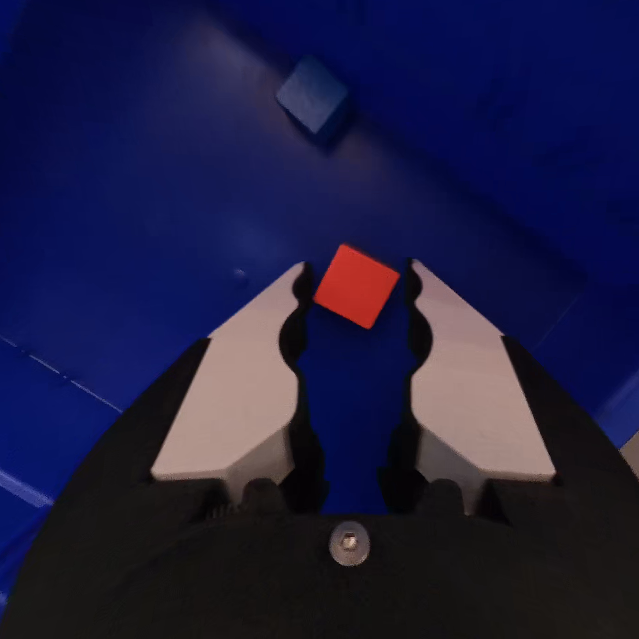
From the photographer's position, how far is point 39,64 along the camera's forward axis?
0.159 meters

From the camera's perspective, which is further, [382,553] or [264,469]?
[264,469]

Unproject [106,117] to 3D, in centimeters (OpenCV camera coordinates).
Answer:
(-9.0, -8.8, 16.0)

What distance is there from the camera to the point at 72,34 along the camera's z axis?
0.154 metres

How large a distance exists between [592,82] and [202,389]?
0.341 ft

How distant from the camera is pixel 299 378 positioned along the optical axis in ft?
0.276

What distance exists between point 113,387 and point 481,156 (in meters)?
0.196

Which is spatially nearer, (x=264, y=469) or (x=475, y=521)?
(x=475, y=521)

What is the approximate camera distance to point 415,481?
0.177 metres

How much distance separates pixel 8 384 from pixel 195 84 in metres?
0.154

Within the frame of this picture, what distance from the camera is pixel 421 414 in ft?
0.237

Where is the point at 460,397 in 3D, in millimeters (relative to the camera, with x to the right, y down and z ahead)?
(31, 17, 75)

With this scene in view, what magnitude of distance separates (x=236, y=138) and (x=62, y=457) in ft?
0.497

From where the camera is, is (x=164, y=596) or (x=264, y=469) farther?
(x=264, y=469)

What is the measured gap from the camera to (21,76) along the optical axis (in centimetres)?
16.1

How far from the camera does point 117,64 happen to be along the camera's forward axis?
0.504 feet

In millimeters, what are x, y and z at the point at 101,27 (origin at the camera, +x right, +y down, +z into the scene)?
(-89, -121, 151)

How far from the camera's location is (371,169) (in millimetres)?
147

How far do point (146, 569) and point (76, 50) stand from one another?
0.639 ft

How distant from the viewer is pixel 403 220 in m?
0.150

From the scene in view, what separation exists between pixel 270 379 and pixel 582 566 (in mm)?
64
